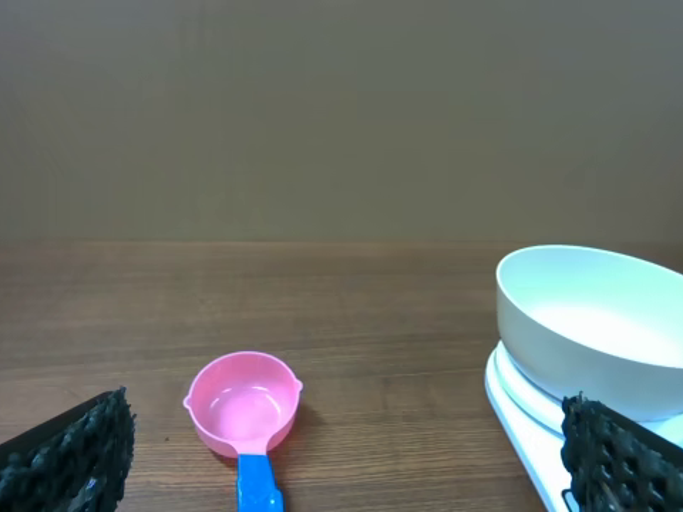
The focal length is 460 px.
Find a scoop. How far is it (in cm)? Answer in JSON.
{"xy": [241, 400], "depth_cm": 34.4}
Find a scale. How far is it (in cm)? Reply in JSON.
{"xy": [525, 407], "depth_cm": 32.3}
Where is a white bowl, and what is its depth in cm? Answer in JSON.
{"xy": [621, 333], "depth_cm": 38.4}
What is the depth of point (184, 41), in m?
0.512
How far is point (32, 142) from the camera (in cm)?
54.1
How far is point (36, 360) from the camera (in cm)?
38.3
